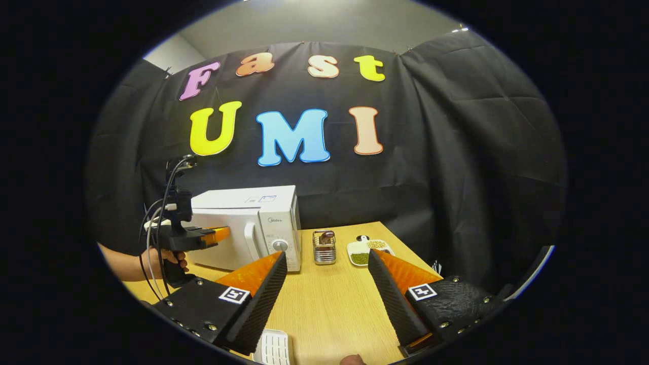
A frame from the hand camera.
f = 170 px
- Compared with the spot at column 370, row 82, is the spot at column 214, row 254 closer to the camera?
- yes
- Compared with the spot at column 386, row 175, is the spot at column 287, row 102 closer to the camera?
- yes
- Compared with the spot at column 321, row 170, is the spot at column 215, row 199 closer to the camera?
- yes
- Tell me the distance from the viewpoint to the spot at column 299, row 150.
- 74.5 centimetres
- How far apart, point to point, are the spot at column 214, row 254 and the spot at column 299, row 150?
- 60.8 centimetres
